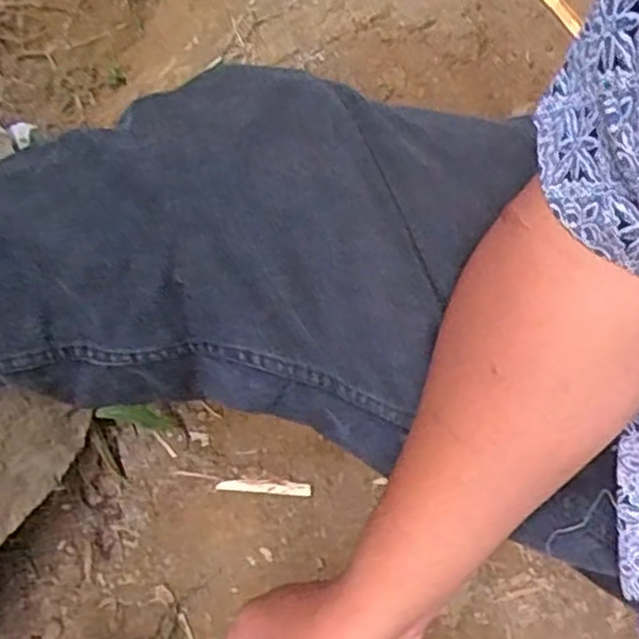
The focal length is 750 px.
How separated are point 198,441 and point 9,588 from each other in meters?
0.175

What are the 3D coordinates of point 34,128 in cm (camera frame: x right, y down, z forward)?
(-28.2, -19.1, 75.6)

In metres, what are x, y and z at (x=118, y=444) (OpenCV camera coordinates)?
(-0.163, 0.101, 0.627)

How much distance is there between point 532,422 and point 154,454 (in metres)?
0.384

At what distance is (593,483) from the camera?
36.1cm

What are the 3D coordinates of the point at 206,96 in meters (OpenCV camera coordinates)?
(-0.060, -0.119, 0.399)

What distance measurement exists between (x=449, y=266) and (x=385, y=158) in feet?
0.212

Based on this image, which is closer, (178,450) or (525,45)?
(178,450)

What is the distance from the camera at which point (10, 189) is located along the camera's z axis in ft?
1.405

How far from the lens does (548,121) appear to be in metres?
0.321

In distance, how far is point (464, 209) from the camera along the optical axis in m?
0.377

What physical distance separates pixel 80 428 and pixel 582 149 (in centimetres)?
42.8

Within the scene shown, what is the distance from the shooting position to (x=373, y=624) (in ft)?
1.258

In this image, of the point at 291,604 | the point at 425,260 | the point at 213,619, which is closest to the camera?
the point at 425,260

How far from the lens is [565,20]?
2.598 feet

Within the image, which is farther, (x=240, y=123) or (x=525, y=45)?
(x=525, y=45)

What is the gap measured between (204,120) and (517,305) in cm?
19.0

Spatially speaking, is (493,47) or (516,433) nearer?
(516,433)

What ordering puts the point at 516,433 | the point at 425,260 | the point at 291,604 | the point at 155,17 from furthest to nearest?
the point at 155,17, the point at 291,604, the point at 425,260, the point at 516,433

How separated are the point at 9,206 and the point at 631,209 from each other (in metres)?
0.324

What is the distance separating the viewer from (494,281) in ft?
1.082

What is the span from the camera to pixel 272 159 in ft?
1.256

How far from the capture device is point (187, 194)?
38.4 centimetres
